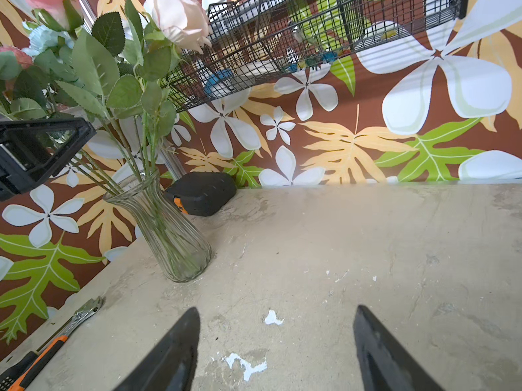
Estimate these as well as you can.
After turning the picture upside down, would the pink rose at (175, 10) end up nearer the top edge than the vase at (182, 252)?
no
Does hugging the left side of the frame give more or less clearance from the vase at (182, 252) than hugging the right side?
less
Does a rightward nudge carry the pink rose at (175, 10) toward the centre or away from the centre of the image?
toward the centre
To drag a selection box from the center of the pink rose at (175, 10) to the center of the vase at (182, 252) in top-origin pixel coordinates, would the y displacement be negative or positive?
positive
